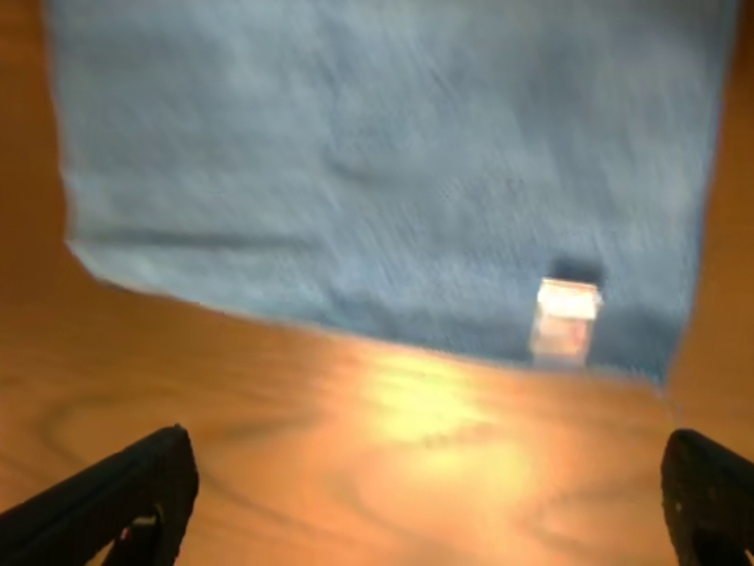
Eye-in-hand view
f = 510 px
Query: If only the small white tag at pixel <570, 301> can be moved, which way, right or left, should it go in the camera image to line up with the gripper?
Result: left
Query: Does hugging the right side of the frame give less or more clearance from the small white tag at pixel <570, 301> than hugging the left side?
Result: less
